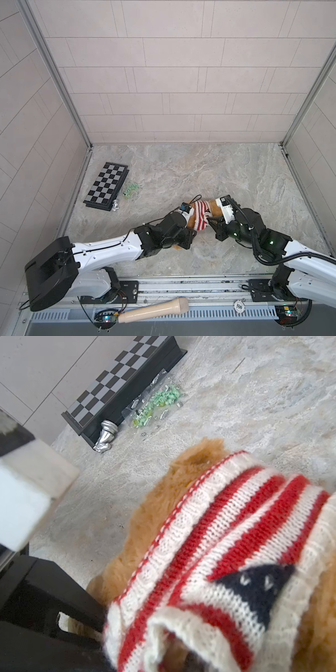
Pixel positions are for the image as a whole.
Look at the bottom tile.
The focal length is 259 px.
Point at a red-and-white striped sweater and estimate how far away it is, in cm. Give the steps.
Location: (226, 540)
Opposite edges: (139, 563), (301, 622)
Apparent size = √((301 - 139)² + (622 - 563)²) = 172 px
True size ≈ 6.7 cm
Distance = focal length · true size / apparent size = 259 · 6.7 / 172 = 10.1 cm
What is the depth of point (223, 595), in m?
0.09
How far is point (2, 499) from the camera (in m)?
0.09
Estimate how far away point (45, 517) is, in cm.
9.4
